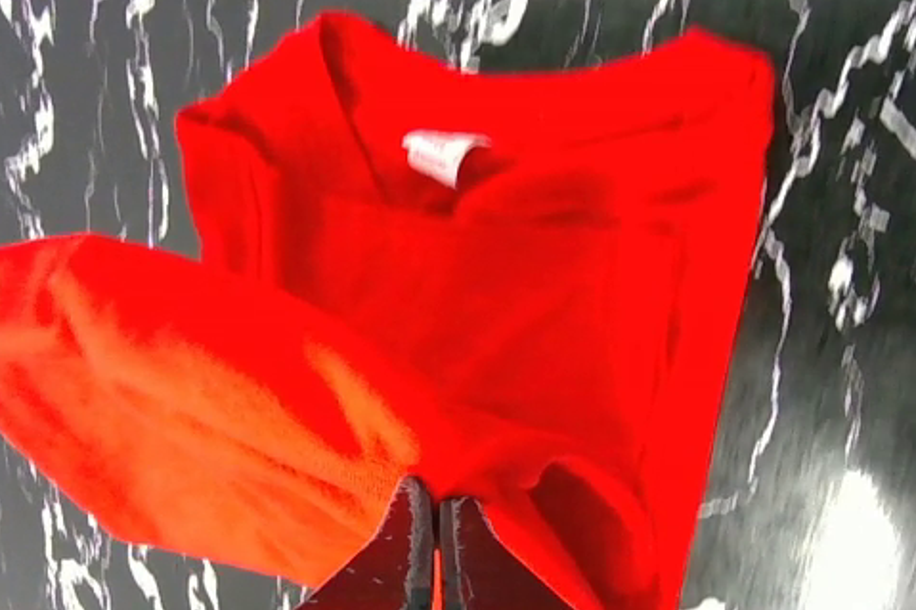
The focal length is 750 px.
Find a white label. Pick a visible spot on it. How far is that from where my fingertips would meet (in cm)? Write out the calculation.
Where the fingertips would meet: pixel (436, 494), depth ≈ 14.9 cm
White label: pixel (435, 153), depth ≈ 27.3 cm
Forward = object depth - fingertip depth = 27.3 - 14.9 = 12.4 cm
Right of the fingertips ≈ -0.2 cm
Down from the fingertips ≈ -10.8 cm
Distance = √(forward² + right² + down²) = √(12.4² + (-0.2)² + (-10.8)²) = 16.4 cm
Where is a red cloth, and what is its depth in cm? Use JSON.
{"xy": [511, 335], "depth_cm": 27.5}
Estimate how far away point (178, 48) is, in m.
0.354
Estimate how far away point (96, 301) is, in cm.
19.1
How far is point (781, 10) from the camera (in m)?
0.226
